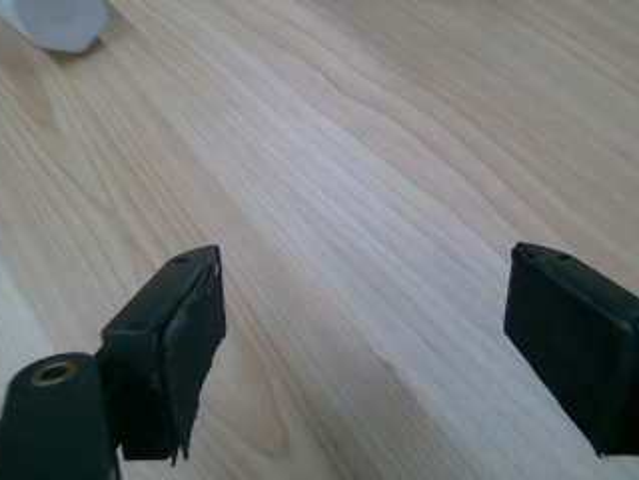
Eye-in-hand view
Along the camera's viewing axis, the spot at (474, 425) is 131 mm out.
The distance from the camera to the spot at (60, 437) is 52 mm.
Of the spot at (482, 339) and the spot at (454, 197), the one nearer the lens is the spot at (482, 339).
